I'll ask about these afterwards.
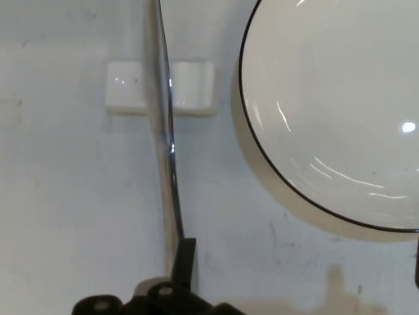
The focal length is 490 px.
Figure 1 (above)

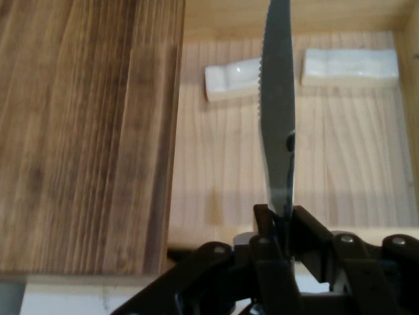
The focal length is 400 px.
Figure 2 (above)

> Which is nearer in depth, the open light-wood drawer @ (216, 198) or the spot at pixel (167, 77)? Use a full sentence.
Of the open light-wood drawer @ (216, 198) and the spot at pixel (167, 77), the shallower in depth is the spot at pixel (167, 77).
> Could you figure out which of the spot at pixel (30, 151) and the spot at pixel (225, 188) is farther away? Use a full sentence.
Checking the spot at pixel (30, 151) against the spot at pixel (225, 188), the farther from the camera turns out to be the spot at pixel (225, 188).
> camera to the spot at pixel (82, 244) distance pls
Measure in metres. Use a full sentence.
From the lens, the spot at pixel (82, 244) is about 0.34 m away.
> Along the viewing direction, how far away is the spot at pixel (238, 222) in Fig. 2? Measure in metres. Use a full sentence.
The distance between the camera and the spot at pixel (238, 222) in Fig. 2 comes out to 0.44 m.
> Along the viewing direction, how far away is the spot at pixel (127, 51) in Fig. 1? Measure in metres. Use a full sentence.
Judging by eye, the spot at pixel (127, 51) in Fig. 1 is 0.34 m from the camera.
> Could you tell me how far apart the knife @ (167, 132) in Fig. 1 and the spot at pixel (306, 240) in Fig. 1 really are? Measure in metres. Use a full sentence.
As the crow flies, the knife @ (167, 132) in Fig. 1 to the spot at pixel (306, 240) in Fig. 1 is 0.11 m.
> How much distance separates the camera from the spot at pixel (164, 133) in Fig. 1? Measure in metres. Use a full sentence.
In camera coordinates, the spot at pixel (164, 133) in Fig. 1 has a depth of 0.33 m.
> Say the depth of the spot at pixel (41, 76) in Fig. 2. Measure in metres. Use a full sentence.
The distance from the camera to the spot at pixel (41, 76) in Fig. 2 is 0.41 m.
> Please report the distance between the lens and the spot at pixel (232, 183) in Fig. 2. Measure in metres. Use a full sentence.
The camera sees the spot at pixel (232, 183) in Fig. 2 at a depth of 0.46 m.
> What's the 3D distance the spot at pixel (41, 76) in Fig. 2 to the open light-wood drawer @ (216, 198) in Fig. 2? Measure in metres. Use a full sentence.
From the spot at pixel (41, 76) in Fig. 2 to the open light-wood drawer @ (216, 198) in Fig. 2 it is 0.22 m.
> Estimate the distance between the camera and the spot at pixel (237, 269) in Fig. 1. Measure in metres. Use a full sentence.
The photo places the spot at pixel (237, 269) in Fig. 1 at a depth of 0.31 m.
